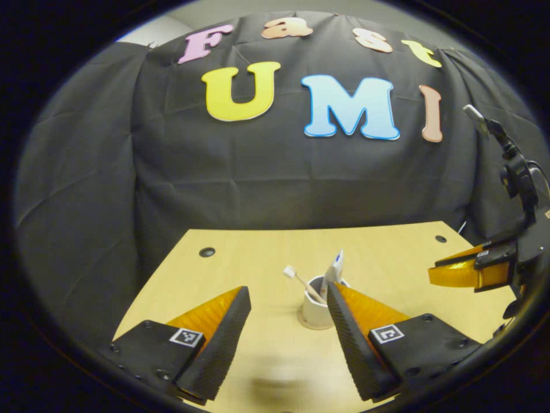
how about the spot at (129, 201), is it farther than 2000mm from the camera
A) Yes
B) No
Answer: B) No
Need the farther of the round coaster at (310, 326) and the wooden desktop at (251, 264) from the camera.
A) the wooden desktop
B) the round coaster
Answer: A) the wooden desktop
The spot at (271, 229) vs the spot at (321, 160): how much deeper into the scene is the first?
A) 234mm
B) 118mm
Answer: B) 118mm
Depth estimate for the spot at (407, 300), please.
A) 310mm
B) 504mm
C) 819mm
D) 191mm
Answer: A) 310mm
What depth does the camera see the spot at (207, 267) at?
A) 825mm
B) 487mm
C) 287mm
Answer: B) 487mm
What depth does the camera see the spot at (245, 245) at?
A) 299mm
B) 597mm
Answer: B) 597mm
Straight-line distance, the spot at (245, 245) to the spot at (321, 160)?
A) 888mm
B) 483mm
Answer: B) 483mm
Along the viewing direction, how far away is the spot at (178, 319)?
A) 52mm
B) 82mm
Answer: B) 82mm
